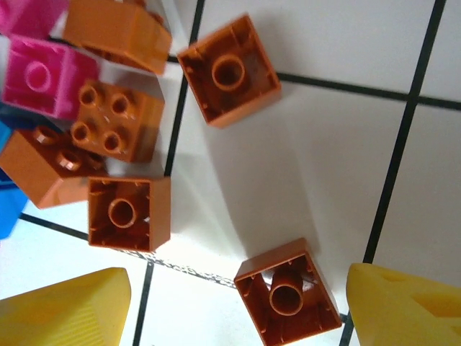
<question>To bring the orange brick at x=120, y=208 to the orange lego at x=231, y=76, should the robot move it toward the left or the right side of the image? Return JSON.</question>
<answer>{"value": "right"}</answer>
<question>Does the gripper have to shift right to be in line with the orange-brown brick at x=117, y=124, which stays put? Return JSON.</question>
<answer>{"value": false}</answer>
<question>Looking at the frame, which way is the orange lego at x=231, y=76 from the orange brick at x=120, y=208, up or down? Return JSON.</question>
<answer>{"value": "up"}</answer>
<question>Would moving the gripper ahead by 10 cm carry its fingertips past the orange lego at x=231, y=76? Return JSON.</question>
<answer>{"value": true}</answer>
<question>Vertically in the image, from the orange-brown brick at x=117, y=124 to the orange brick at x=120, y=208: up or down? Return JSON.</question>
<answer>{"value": "down"}</answer>
